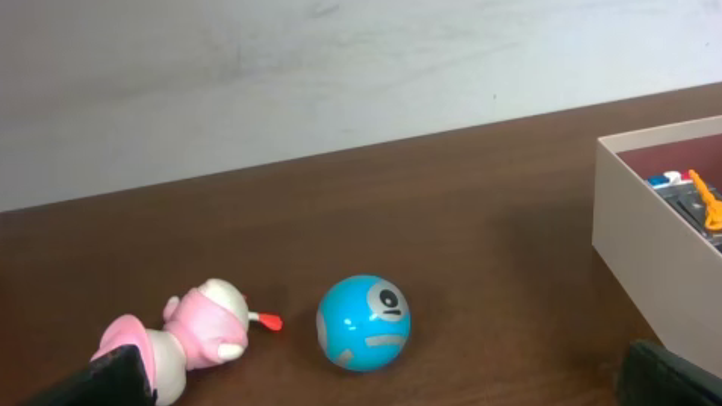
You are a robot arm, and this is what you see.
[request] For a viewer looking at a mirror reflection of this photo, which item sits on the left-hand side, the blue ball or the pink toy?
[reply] the blue ball
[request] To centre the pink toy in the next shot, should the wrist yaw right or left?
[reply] left
